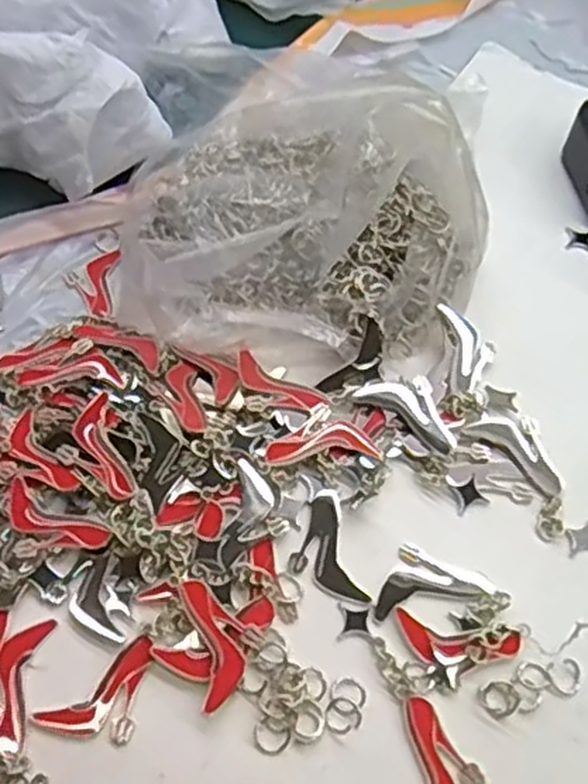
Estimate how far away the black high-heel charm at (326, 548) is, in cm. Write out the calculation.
Edge pixels: (322, 489), (361, 606)
True size ~ 4.9 cm
Size in pixels = sqrt((361 - 322)**2 + (606 - 489)**2) = 123 px
Focal length ~ 820 px
Distance = focal length * true size / size in pixels = 820 * 4.9 / 123 = 32.7 cm
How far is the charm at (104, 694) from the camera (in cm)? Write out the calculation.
Edge pixels: (33, 725), (151, 639)
True size ~ 5.1 cm
Size in pixels = sqrt((151 - 33)**2 + (725 - 639)**2) = 146 px
Distance = focal length * true size / size in pixels = 820 * 5.1 / 146 = 28.6 cm
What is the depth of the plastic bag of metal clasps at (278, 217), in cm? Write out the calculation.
Edge pixels: (120, 229), (488, 229)
True size ~ 16.8 cm
Size in pixels = 488 - 120 = 368 px
Distance = focal length * true size / size in pixels = 820 * 16.8 / 368 = 37.4 cm
